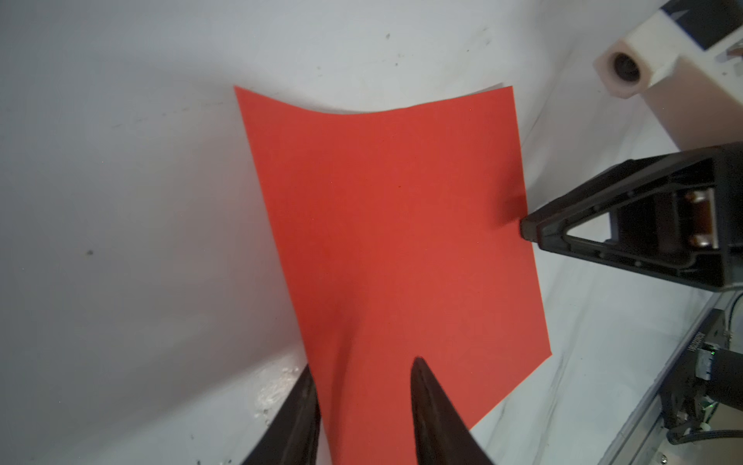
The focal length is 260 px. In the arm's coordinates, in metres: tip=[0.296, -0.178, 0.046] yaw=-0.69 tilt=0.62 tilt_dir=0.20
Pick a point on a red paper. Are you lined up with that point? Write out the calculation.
Red paper: pixel (396, 194)
Spot straight below the gripper: (333, 336)
Offset right in the image ≈ 0.036 m
Offset up in the image ≈ 0.066 m
Image right, in the arm's axes = (cos(yaw), sin(yaw)) = (cos(-0.69), sin(-0.69)) = (0.771, -0.637)
Image up, in the arm's axes = (-sin(yaw), cos(yaw)) = (0.637, 0.771)
Move = offset right * image right + offset up * image up = 0.036 * (0.771, -0.637) + 0.066 * (0.637, 0.771) = (0.070, 0.028) m
New position = tip + move = (0.296, -0.178) + (0.070, 0.028) = (0.366, -0.150) m
Distance to move = sqrt(0.070^2 + 0.028^2) = 0.075 m
Lined up (within 0.02 m)? 0.075 >= 0.02, so no
